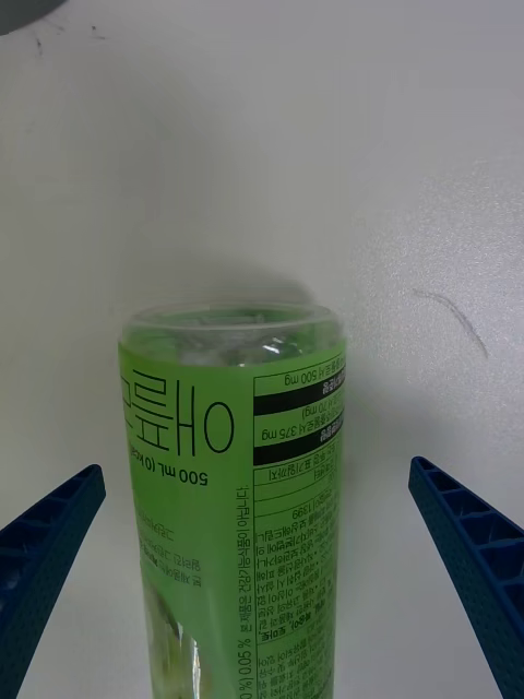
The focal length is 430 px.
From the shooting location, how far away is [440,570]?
0.16 m

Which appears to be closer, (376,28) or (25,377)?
(376,28)

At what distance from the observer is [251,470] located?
0.328ft

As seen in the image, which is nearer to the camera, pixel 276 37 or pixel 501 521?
pixel 501 521

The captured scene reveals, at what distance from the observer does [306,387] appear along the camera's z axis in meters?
0.10

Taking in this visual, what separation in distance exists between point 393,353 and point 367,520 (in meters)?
0.07

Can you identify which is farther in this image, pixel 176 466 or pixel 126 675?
pixel 126 675

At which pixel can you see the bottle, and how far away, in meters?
(234, 490), 0.101 meters

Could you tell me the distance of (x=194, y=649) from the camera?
0.11m

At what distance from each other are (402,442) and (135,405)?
0.315 feet

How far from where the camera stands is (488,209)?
13.1 centimetres

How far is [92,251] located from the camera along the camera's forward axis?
0.526 feet

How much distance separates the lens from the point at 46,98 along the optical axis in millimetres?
150

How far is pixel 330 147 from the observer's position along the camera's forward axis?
13.7cm

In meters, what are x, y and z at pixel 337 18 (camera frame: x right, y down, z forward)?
(0.023, -0.101, 0.129)

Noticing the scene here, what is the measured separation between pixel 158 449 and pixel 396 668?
0.15m

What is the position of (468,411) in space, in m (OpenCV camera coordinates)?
(0.071, 0.020, 0.146)

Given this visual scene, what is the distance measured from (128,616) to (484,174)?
0.23m
